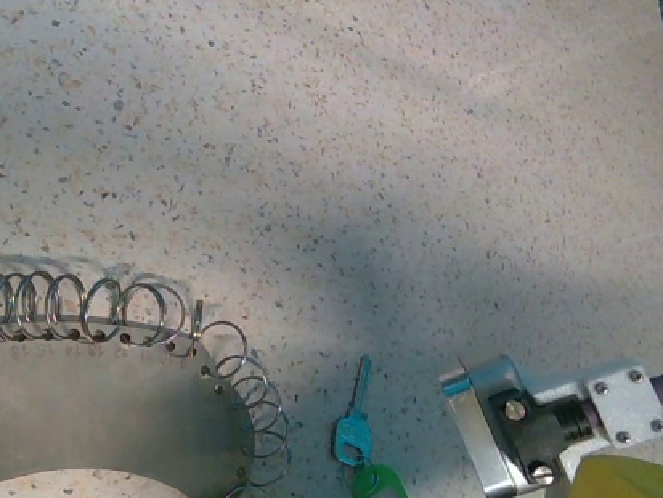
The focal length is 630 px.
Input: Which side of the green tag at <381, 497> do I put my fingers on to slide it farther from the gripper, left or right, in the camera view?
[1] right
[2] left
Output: 2
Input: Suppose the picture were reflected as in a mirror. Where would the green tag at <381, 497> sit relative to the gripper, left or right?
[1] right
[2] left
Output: 2
